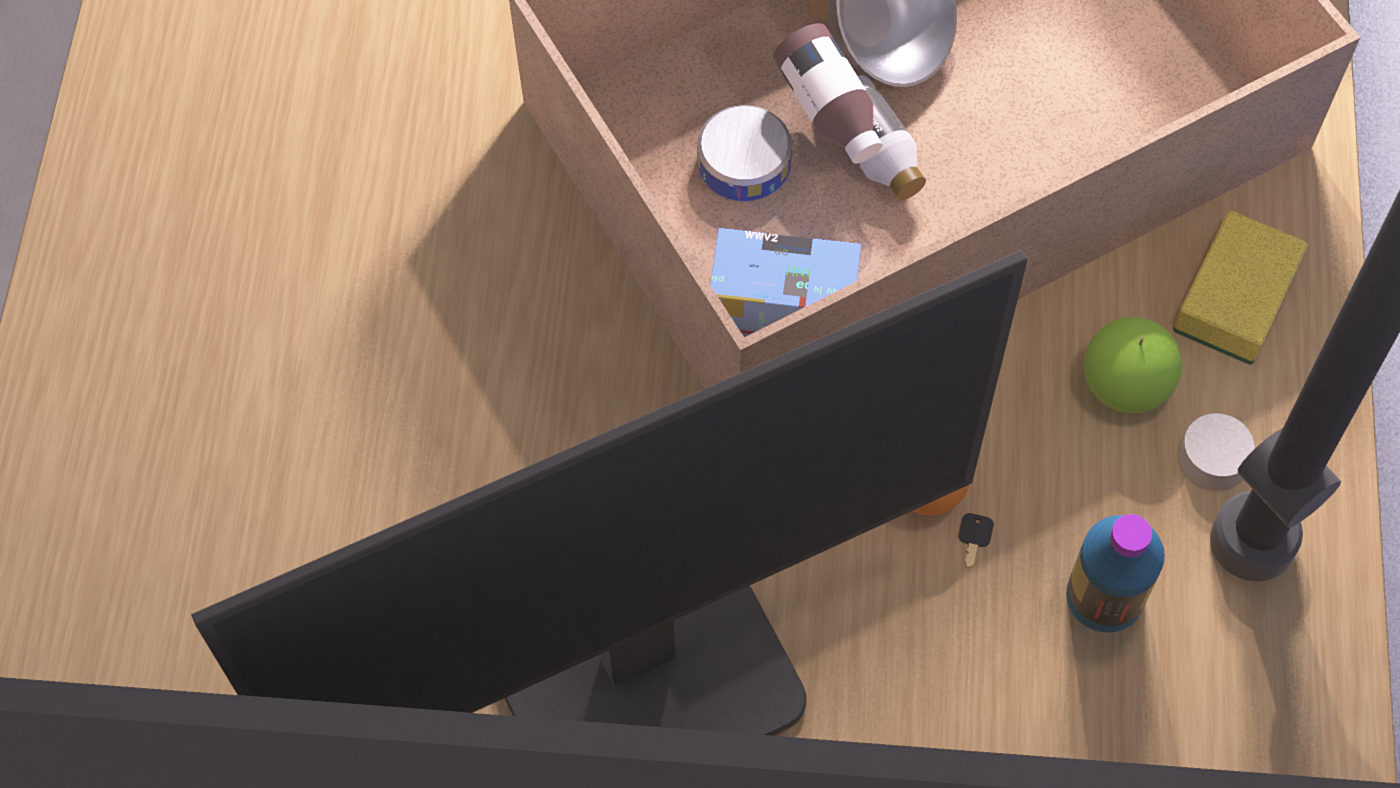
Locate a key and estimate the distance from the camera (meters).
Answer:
(975, 534), 1.825 meters

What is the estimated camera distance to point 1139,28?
6.735 feet

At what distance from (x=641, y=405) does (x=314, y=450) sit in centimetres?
28.1

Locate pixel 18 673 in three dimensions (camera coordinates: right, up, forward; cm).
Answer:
(-55.3, -22.7, 178.1)

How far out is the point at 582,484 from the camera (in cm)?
138.0

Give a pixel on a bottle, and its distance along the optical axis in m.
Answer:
[1115,573], 1.700 m

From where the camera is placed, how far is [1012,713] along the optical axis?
1.76 meters

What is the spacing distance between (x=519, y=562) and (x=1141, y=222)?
75.2 centimetres

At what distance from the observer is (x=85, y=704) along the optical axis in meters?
1.28

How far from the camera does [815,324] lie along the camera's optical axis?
5.740 feet

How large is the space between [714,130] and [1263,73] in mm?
503

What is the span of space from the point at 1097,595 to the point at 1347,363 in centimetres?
33.0

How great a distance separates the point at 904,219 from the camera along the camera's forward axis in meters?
1.96

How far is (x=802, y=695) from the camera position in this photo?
1756mm

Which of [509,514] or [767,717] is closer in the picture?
[509,514]

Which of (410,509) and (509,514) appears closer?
(509,514)

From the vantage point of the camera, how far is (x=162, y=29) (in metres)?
2.07

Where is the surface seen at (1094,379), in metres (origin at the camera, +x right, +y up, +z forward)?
(0.331, 0.012, 1.840)

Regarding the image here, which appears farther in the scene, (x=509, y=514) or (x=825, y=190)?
(x=825, y=190)
